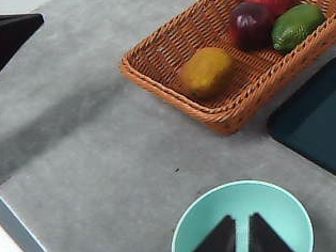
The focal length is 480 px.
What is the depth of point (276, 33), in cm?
59.8
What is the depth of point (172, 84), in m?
0.626
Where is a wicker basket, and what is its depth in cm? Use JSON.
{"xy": [170, 70], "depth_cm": 63.7}
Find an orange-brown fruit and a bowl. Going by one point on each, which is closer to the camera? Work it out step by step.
Orange-brown fruit: pixel (207, 72), depth ≈ 55.5 cm
Bowl: pixel (290, 229), depth ≈ 43.3 cm
Compare the depths: 43.3 < 55.5
Closer: bowl
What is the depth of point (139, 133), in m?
0.585
